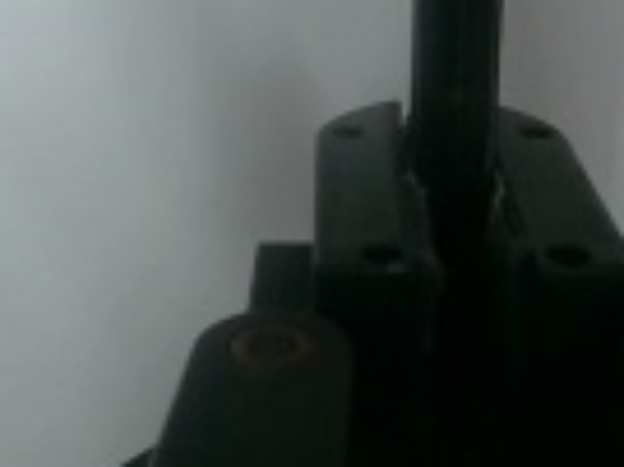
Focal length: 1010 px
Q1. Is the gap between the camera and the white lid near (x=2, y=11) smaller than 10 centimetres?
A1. No.

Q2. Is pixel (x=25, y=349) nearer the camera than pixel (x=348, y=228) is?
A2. No.

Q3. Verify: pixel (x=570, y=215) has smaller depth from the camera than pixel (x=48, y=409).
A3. Yes.

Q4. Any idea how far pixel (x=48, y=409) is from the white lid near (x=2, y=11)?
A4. 7.8 centimetres.

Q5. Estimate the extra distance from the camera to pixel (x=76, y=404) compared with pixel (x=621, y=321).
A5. 12.4 centimetres.

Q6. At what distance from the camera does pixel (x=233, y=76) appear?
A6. 18.9 centimetres.

